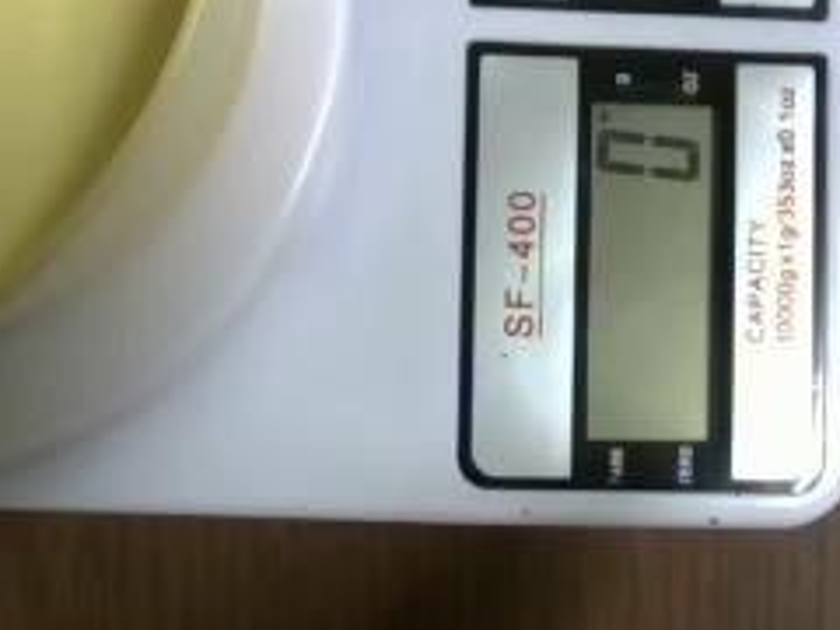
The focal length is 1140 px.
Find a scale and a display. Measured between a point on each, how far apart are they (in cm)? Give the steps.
Scale: pixel (484, 302), depth: about 17.4 cm
Display: pixel (649, 138), depth: about 17.6 cm
Offset across the image: about 3.6 cm
Depth offset = 17.6 - 17.4 = 0.2 cm
Distance = sqrt(offset across the image^2 + depth offset^2) = sqrt(3.6^2 + 0.2^2) = 3.6 cm
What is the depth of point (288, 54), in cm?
16.2
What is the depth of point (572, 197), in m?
0.175
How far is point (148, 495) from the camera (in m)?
0.175
